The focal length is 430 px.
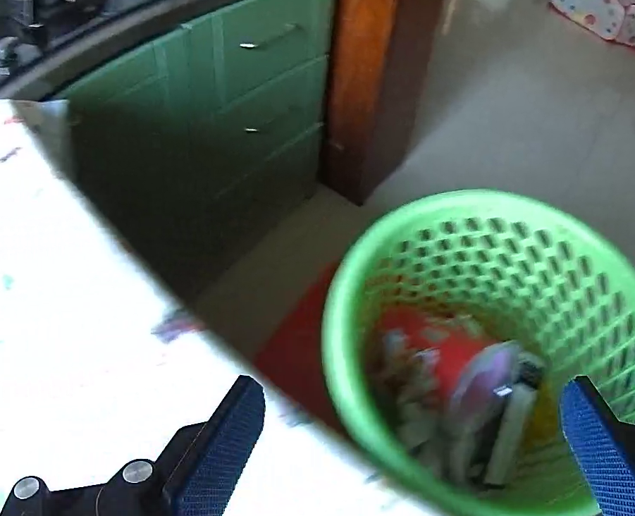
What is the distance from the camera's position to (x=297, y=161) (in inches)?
45.80

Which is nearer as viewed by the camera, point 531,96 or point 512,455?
point 512,455

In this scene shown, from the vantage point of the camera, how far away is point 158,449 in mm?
206

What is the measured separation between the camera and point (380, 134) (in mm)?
1203

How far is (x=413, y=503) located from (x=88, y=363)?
0.20 metres

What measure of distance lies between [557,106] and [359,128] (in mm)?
1364

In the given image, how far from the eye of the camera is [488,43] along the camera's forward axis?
223.2cm

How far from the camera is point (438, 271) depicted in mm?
392

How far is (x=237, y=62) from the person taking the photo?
77.2 centimetres

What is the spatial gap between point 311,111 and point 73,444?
1002mm

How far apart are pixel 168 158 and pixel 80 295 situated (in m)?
0.57

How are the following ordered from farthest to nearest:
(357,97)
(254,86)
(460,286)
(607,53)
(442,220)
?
(607,53)
(357,97)
(254,86)
(460,286)
(442,220)

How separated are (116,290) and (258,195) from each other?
86.1 cm

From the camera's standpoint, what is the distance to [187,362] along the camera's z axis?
23.7 centimetres

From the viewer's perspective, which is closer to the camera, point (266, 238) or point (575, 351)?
point (575, 351)

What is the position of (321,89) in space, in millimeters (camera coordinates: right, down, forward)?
(-3, -426, 1050)

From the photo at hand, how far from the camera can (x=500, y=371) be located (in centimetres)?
31.7

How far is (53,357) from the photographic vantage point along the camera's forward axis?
9.18 inches

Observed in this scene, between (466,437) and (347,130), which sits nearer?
(466,437)

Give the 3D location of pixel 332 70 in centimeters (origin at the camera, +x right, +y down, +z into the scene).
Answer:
(2.1, -48.0, 105.2)

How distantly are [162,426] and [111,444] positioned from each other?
3.4 cm

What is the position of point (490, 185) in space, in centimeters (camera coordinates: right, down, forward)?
(61.2, -26.5, 146.0)

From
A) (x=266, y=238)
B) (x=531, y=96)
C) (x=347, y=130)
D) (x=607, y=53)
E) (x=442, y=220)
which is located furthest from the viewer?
(x=607, y=53)
